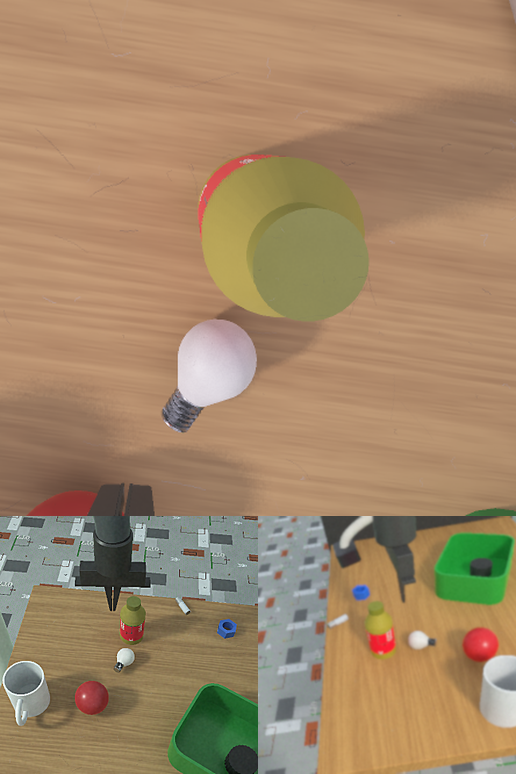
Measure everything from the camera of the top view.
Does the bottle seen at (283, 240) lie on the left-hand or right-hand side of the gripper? right
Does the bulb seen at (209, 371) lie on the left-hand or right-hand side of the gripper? right
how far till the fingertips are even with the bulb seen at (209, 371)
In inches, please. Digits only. 4.2
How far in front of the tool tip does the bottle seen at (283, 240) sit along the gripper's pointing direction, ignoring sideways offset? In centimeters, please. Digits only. 2.6
